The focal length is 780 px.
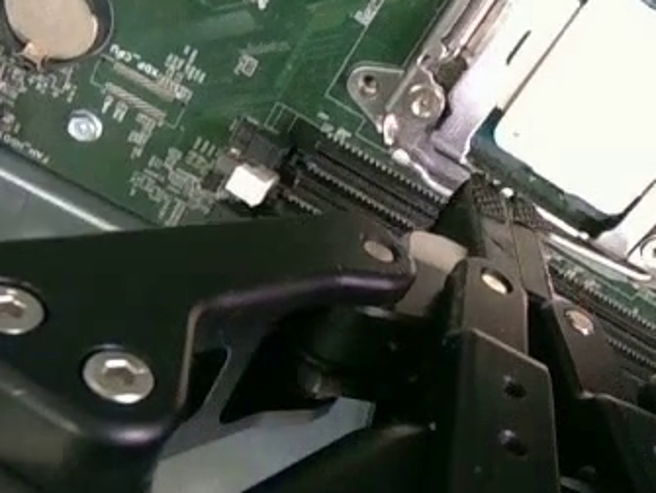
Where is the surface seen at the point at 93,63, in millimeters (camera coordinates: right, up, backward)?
(-53, 42, -188)

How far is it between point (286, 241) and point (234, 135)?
0.094 meters

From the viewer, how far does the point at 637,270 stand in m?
0.191

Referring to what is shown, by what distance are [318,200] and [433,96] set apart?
40 millimetres

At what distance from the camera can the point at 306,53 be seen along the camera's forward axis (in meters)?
0.179

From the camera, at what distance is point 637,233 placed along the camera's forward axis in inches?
7.16

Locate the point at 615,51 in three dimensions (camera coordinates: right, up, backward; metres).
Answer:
(0.061, 0.042, -0.160)

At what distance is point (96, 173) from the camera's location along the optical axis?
203 mm

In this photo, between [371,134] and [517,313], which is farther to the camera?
[371,134]

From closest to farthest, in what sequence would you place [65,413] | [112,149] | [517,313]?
[65,413] → [517,313] → [112,149]

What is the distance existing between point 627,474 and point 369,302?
40 millimetres

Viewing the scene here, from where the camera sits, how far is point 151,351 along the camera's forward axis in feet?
0.252

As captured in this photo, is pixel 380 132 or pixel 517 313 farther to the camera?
pixel 380 132

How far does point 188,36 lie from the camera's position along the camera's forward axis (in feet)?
0.595

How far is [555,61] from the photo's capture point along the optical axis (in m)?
0.163

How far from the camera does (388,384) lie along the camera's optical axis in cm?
11.3

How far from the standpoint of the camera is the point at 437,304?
0.376ft

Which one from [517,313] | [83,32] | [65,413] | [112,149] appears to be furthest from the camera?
[112,149]

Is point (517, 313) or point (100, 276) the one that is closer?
point (100, 276)

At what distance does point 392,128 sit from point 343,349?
0.280 ft

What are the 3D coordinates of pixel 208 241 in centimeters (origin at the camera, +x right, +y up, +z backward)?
(-1.4, 0.1, -9.6)
